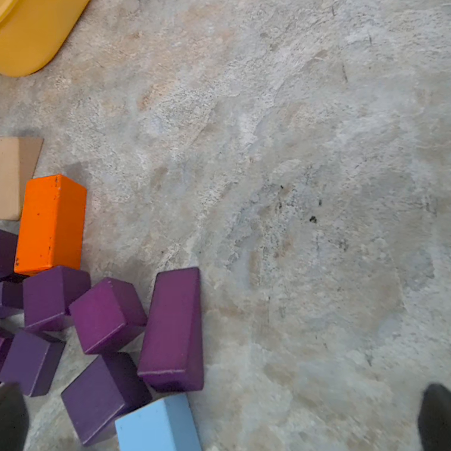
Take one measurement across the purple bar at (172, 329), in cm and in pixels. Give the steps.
Actual size ~ 3.5 cm
Edge pixels: (145, 331), (201, 328)
Size in pixels = sqrt((201 - 145)**2 + (331 - 328)**2) = 56 px
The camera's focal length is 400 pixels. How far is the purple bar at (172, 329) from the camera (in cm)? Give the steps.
Distance = focal length * actual size / size in pixels = 400 * 3.5 / 56 = 25.0 cm
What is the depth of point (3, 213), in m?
0.331
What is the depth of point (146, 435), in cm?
21.6
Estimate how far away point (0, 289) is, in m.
0.282
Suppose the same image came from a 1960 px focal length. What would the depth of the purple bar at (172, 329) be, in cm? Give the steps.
Distance = focal length * actual size / size in pixels = 1960 * 3.5 / 56 = 122.5 cm
